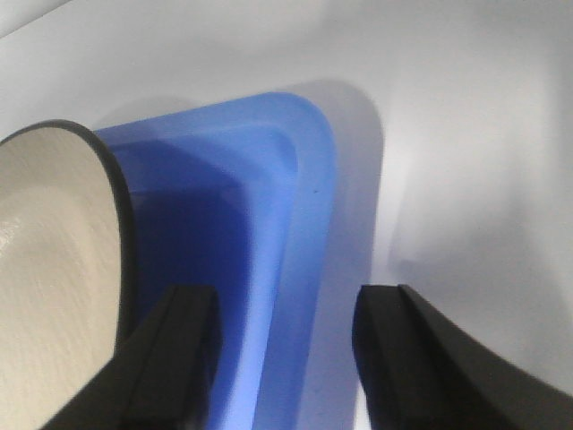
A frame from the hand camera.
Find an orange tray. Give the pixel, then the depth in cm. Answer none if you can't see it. none
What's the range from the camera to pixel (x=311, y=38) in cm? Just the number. 22.0
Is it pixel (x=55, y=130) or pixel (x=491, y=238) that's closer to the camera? pixel (x=491, y=238)
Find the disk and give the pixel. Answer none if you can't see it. (x=45, y=270)
